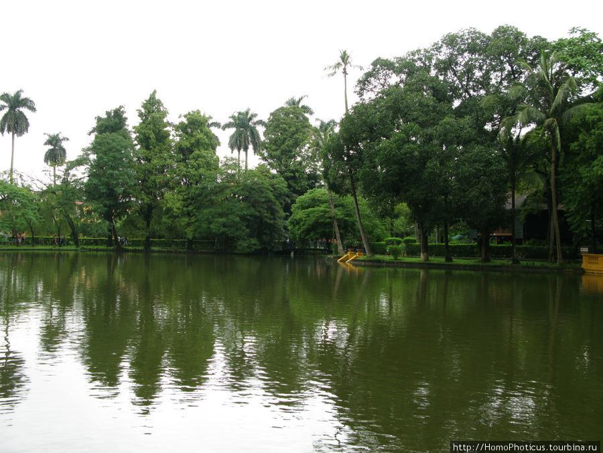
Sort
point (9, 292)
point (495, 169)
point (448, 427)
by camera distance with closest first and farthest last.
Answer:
1. point (448, 427)
2. point (9, 292)
3. point (495, 169)

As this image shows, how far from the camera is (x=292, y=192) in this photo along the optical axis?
52.9 m

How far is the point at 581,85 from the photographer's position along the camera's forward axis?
2655 cm

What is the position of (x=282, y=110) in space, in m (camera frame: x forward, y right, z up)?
(54.66, -2.21, 13.41)

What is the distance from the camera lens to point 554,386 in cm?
559

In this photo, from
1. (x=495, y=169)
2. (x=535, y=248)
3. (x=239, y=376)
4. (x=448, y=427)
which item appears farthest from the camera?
(x=535, y=248)

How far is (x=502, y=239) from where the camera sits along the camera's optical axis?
136ft

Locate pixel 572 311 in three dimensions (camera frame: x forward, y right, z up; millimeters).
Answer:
(11617, 6665, -2076)

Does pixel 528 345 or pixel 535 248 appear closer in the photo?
pixel 528 345

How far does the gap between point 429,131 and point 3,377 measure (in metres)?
24.9

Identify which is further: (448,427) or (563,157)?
(563,157)

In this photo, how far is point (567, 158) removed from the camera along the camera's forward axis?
87.6 ft

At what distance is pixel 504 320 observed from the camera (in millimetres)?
10078

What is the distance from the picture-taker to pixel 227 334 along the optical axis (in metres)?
8.16

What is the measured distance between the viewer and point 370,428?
4375 mm

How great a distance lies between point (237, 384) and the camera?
5566mm

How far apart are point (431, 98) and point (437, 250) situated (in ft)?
46.0

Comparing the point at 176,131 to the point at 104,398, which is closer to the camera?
the point at 104,398

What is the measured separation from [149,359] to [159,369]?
1.72ft

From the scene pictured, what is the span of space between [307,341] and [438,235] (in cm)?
3769

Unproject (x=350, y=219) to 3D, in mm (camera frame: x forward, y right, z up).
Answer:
(41844, 4303, 653)

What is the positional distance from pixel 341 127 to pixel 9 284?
2224cm

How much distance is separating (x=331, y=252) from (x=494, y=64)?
957 inches
